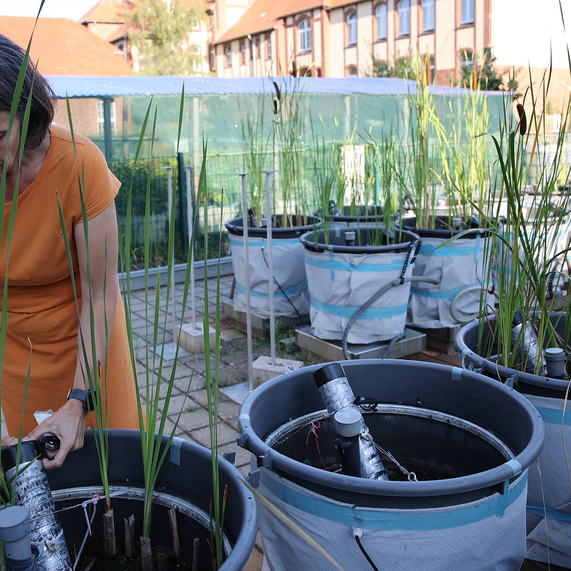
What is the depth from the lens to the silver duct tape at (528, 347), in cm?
160.5
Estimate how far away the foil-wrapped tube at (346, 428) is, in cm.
132.1
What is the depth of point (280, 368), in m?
3.107
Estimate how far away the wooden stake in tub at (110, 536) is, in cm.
103.3
